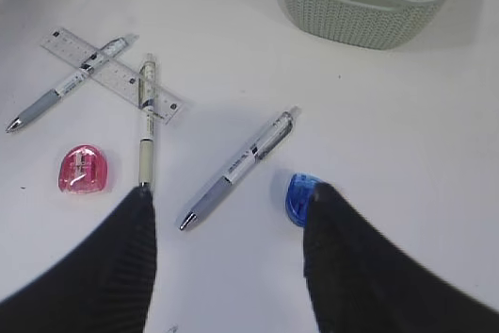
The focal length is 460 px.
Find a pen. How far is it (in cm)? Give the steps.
Location: (279, 130)
Opposite edges: (180, 229), (298, 110)
Span in the image = √((298 − 180)² + (229 − 110)²) = 168 px
Actual span ≈ 15.1 cm
Depth = focal length × actual span ÷ span in the image = 460 × 15.1 ÷ 168 = 41.3 cm
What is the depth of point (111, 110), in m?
0.439
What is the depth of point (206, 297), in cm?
36.0
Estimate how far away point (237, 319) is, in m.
0.352
